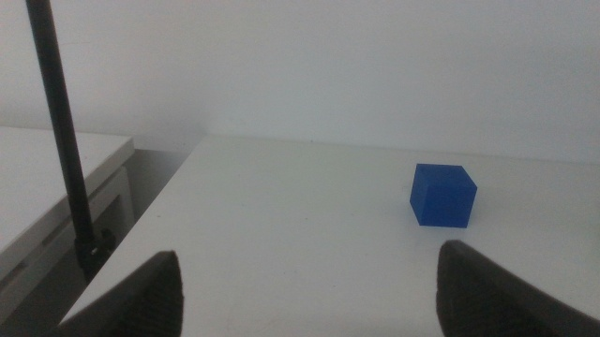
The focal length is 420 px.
Question: To grasp the blue cube @ (442,196), what opening width is needed?
Answer: roughly 7.1 cm

Question: Straight-line distance, the thin black pole @ (65,140) to the blue cube @ (442,196)?
Answer: Estimated: 39.6 cm.

Question: Depth of the blue cube @ (442,196) from the viewer?
Answer: I'd say 44.5 cm.

